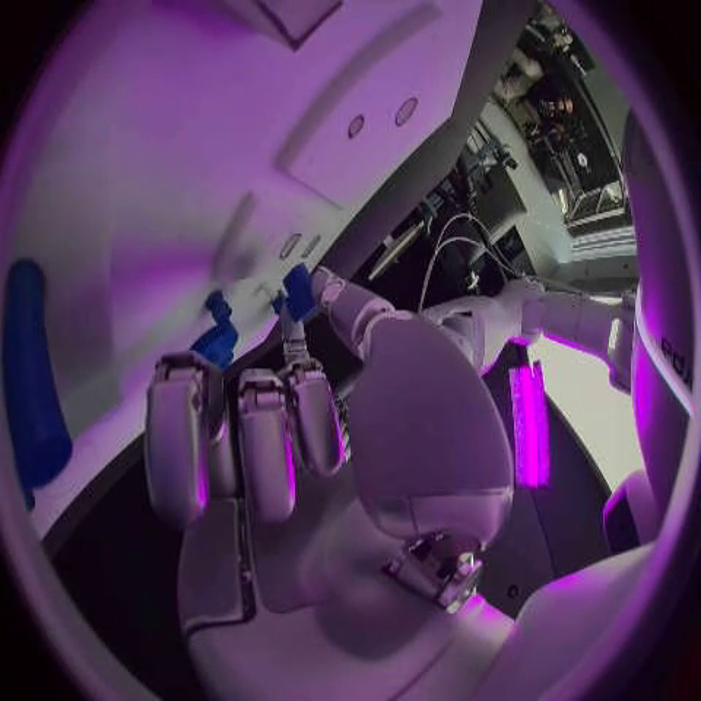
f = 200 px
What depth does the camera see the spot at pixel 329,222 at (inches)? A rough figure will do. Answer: 7 in
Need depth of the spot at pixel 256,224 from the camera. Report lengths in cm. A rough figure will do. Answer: 10 cm
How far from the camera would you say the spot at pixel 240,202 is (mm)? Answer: 77 mm
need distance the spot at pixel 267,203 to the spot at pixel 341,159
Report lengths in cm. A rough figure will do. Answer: 5 cm
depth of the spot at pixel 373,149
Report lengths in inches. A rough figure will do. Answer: 5 in
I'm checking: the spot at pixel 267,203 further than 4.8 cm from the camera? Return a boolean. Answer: true
